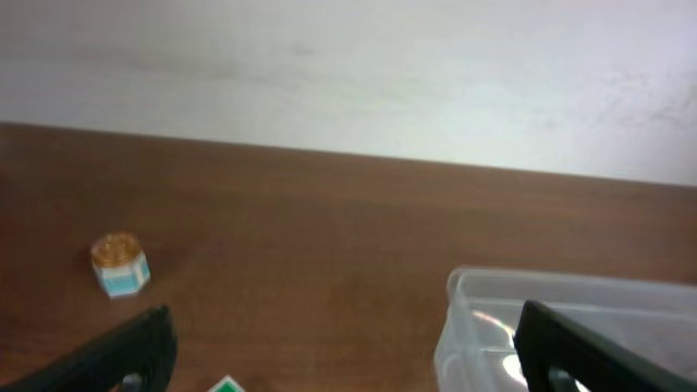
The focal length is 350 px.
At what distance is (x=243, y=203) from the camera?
0.492 metres

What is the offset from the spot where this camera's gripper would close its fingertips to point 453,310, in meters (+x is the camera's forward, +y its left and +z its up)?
(0.178, -0.081, -0.054)

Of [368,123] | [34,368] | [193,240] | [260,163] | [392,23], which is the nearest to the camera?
[34,368]

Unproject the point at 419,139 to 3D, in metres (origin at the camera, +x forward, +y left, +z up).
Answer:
(0.647, -0.127, 0.104)

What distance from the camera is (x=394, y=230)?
482 mm

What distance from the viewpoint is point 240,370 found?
0.298 metres

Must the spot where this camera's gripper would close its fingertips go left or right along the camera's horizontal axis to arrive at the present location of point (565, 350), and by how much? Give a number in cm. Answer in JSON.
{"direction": "right", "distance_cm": 4.7}

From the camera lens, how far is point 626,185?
688 mm

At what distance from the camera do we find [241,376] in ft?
0.968

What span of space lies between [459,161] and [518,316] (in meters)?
0.403

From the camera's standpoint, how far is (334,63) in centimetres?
56.9

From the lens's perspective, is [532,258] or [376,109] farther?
[376,109]

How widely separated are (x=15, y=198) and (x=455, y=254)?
1.844ft

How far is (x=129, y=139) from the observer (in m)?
0.597

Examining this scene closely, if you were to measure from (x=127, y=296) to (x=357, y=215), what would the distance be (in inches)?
11.27

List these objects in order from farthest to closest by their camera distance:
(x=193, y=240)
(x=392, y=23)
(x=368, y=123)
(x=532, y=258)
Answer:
(x=368, y=123), (x=392, y=23), (x=532, y=258), (x=193, y=240)

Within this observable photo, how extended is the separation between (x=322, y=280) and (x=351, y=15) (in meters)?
0.392

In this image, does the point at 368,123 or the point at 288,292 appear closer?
the point at 288,292

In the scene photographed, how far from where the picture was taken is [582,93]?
607 millimetres

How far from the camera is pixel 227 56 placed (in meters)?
0.555

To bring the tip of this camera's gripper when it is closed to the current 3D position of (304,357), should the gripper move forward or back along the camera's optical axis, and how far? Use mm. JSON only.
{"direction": "forward", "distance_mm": 220}

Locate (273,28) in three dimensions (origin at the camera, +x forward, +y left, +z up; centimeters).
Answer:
(53.7, 11.6, 25.7)

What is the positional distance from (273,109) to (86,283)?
14.69 inches

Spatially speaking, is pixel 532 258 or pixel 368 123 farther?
pixel 368 123

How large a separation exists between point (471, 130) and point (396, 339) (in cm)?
42.9

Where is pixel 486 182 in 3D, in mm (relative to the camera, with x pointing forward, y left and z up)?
(626, -241, 26)

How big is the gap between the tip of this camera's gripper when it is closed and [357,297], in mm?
294
